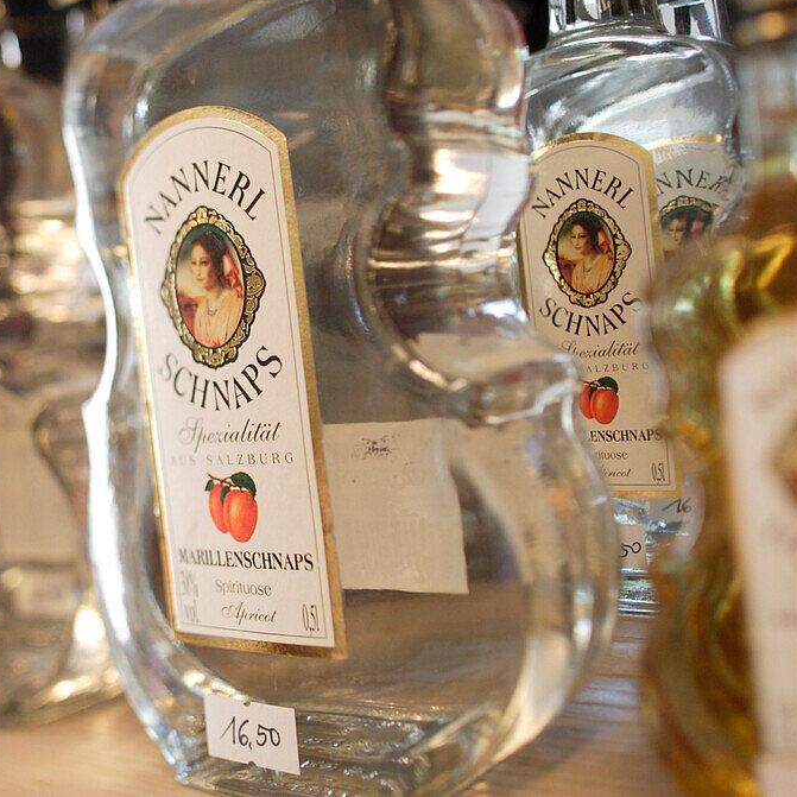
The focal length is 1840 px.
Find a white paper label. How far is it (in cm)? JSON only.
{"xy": [229, 383], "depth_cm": 42.4}
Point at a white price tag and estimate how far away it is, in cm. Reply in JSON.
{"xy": [252, 733], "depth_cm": 42.1}
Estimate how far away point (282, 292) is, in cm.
41.4
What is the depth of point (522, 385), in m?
0.389
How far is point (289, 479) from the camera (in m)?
0.415
